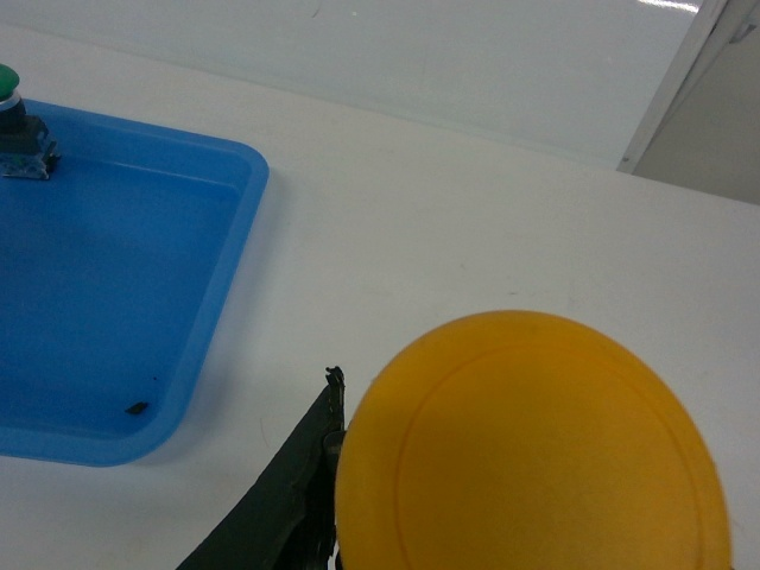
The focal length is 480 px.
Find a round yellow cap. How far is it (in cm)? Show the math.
Pixel: (527, 450)
Edges: (344, 439), (702, 439)
Size in pixels = 702 - 344 = 358 px
True size: about 4.9 cm
Distance from the camera = focal length * true size / size in pixels = 480 * 4.9 / 358 = 6.6 cm
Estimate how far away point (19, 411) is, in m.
0.27
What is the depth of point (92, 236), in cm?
33.9
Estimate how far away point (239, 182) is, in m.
0.38
